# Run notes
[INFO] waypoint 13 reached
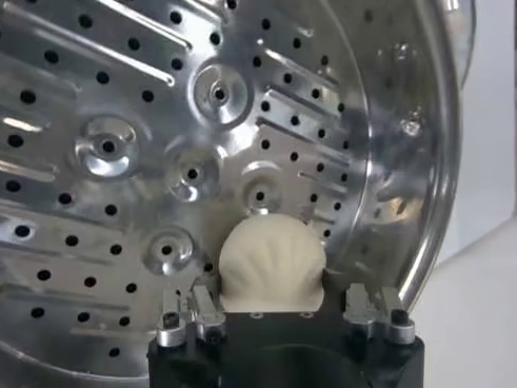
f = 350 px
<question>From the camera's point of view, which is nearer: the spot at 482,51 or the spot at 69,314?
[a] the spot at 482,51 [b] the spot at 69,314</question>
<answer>b</answer>
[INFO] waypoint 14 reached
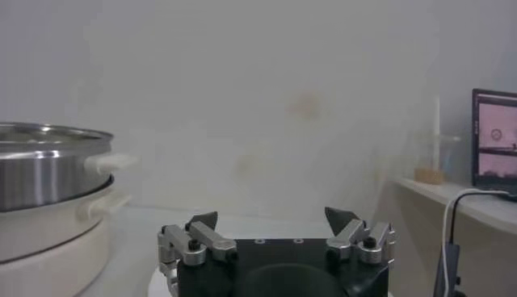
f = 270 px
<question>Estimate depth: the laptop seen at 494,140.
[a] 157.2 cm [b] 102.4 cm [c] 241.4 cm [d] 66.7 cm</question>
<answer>d</answer>
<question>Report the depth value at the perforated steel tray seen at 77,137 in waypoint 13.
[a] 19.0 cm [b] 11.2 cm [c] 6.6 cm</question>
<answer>a</answer>
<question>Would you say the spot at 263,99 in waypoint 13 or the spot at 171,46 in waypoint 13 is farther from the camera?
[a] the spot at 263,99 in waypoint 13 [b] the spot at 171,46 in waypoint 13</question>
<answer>a</answer>
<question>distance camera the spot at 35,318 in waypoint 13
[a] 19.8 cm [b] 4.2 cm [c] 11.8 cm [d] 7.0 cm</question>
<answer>a</answer>
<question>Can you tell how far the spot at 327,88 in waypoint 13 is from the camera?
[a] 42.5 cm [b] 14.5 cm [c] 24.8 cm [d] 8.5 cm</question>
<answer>c</answer>
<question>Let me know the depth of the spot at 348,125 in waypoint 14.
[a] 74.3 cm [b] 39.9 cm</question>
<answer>a</answer>
